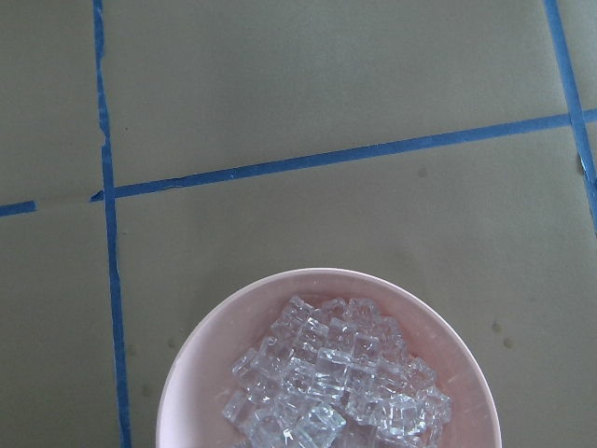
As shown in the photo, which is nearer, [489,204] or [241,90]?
[489,204]

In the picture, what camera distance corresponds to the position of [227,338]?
0.302 m

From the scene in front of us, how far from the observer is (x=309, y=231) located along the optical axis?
1.205 feet

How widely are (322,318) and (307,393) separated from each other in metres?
0.053

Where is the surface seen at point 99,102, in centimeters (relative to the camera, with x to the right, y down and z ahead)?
(-18.7, -11.2, 40.3)

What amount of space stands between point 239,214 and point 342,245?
0.094 meters

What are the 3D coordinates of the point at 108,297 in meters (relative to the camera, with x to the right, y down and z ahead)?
(-0.168, 0.066, 0.380)

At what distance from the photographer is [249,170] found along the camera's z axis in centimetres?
37.9

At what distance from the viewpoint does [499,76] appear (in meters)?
0.365

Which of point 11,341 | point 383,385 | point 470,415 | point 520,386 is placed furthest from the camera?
point 11,341

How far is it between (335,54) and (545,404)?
334mm

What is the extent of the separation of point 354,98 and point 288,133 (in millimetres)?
65

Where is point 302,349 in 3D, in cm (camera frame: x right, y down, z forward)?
(0.2, 9.2, 31.4)

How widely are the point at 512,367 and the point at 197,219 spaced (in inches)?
11.21

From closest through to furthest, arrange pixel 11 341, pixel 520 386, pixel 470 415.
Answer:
pixel 470 415 → pixel 520 386 → pixel 11 341

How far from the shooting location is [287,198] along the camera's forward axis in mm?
372

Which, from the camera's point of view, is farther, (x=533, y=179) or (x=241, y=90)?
(x=241, y=90)

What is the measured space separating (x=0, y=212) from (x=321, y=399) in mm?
338

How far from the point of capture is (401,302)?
0.268 meters

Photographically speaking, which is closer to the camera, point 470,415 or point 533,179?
point 470,415

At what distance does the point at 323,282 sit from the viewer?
0.925 ft

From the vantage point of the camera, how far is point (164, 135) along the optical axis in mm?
391

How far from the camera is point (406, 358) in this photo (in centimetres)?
31.2
